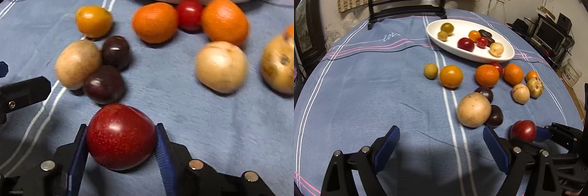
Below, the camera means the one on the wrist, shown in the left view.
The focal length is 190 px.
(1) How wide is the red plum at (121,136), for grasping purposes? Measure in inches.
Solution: approximately 1.5 in
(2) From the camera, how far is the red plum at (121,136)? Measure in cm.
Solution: approximately 9.7 cm
